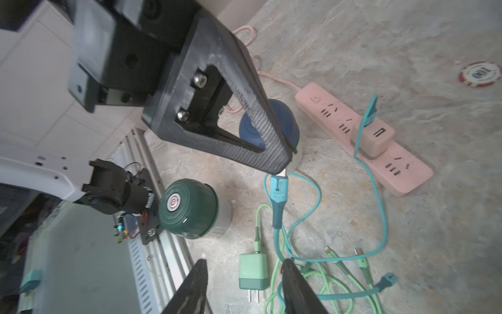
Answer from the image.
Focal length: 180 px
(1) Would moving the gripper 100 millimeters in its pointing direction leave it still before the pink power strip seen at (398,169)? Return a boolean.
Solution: True
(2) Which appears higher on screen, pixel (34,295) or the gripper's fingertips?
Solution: In the shot, the gripper's fingertips appear higher than pixel (34,295).
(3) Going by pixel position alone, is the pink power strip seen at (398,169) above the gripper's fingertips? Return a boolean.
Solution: True.
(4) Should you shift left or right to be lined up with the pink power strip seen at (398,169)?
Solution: With the gripper as reference, the pink power strip seen at (398,169) sits to the right.
